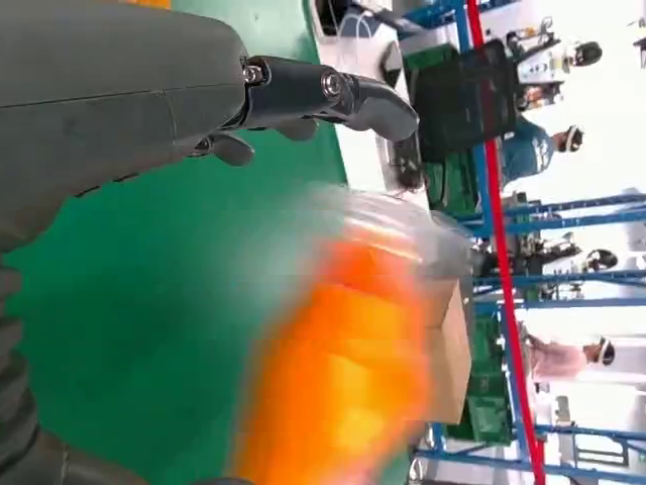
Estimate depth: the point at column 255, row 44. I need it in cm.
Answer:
50.9 cm
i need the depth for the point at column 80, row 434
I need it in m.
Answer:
0.260 m
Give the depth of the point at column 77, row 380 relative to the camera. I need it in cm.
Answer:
26.4 cm
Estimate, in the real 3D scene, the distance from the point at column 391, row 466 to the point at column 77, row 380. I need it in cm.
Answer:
64.6 cm
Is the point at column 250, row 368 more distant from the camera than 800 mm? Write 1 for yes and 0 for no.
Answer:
0
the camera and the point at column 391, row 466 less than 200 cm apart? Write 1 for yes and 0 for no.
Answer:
1
